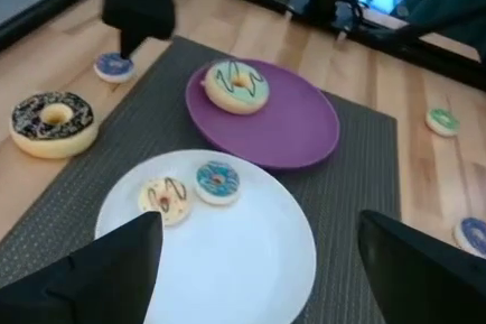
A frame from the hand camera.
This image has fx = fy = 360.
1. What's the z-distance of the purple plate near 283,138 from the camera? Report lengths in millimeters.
454
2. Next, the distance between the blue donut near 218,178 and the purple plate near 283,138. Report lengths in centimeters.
13
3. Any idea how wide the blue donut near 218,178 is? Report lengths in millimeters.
43
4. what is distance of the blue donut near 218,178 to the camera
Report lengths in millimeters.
369
